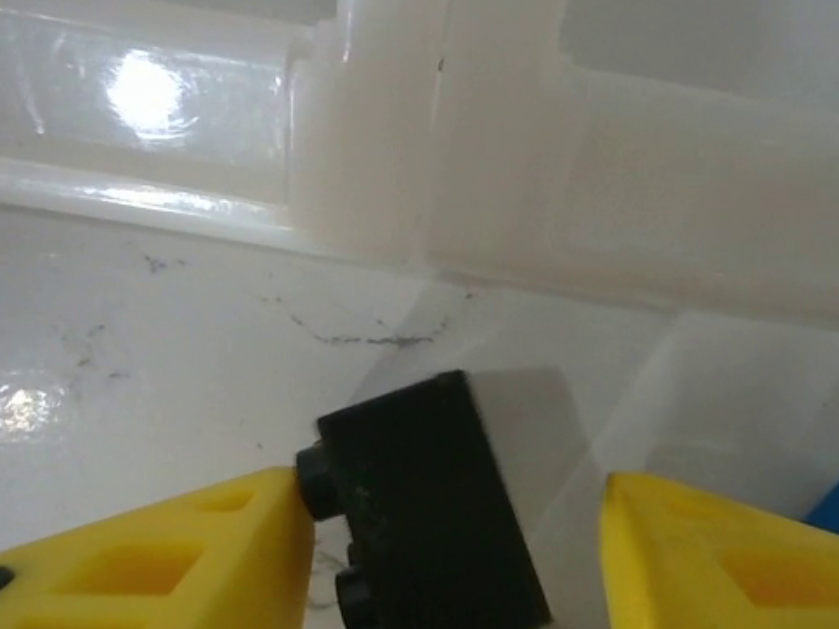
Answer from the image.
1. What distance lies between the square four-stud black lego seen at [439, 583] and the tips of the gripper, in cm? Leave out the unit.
1.7
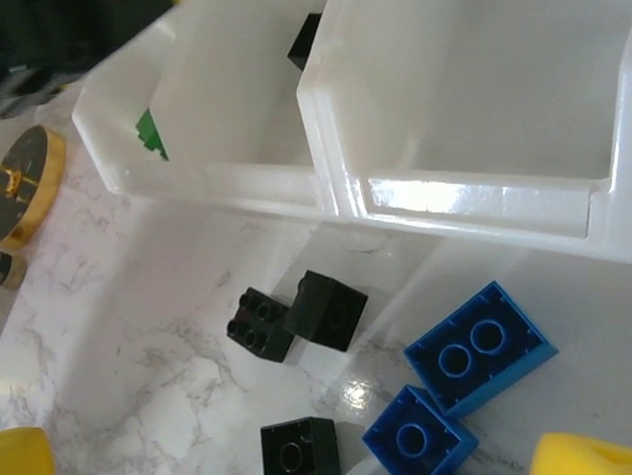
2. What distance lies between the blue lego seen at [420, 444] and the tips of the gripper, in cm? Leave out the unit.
12.5
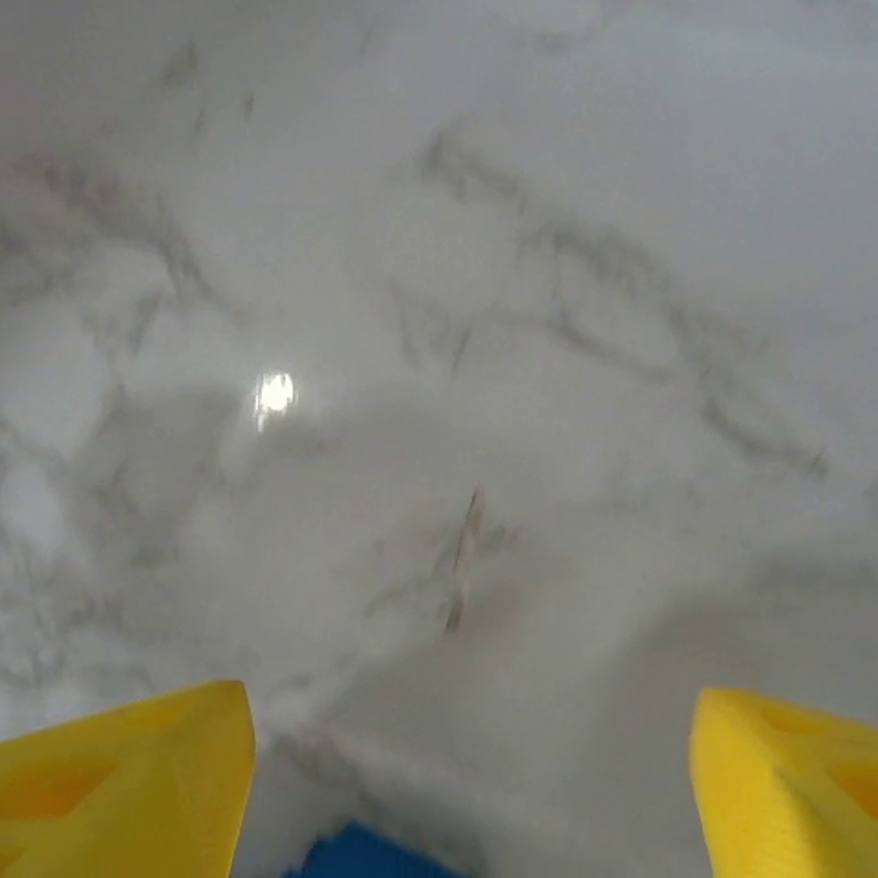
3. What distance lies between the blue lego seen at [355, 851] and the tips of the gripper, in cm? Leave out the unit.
9.5
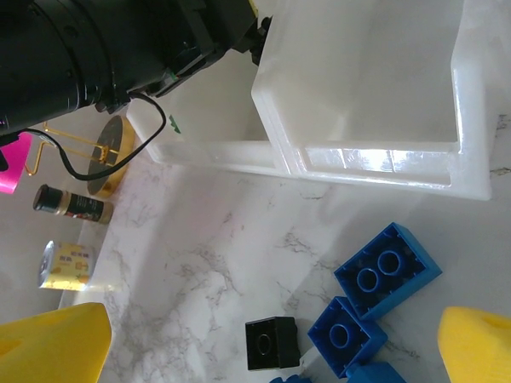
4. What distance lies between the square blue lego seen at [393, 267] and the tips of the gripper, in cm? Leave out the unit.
11.4
